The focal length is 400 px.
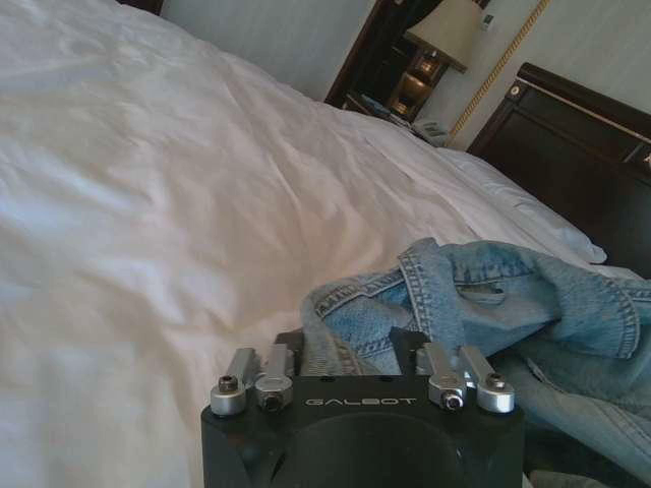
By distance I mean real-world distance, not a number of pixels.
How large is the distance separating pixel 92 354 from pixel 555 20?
261.2 centimetres

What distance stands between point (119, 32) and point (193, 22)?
8.066 feet

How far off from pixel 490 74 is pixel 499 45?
0.571 feet

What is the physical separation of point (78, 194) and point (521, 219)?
3.809 ft

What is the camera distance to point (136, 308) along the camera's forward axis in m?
0.315

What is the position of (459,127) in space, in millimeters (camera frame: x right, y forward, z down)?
(820, 2479, -750)

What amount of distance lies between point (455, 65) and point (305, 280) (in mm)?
2401

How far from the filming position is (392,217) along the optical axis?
0.784m

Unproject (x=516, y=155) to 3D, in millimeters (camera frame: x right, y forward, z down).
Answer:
(1007, 2124, -498)

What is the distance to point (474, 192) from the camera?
1.205 meters

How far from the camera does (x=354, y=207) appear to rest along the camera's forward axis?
2.253 feet

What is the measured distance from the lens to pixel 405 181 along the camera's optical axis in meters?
1.135

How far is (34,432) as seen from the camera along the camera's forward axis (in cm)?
20.6

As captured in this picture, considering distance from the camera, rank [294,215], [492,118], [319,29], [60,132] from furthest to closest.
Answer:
[319,29] > [492,118] > [294,215] > [60,132]

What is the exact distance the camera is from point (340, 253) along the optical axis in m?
0.577

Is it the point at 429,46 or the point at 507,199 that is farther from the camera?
the point at 429,46

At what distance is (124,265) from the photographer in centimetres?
34.2

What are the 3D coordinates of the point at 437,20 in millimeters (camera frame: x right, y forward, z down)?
(629, 2259, -1292)

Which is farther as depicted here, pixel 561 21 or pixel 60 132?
pixel 561 21

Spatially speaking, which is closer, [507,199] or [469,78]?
[507,199]

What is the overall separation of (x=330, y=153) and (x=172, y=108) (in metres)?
0.434

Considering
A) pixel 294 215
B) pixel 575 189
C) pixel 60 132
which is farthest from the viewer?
pixel 575 189

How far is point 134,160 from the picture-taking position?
460mm
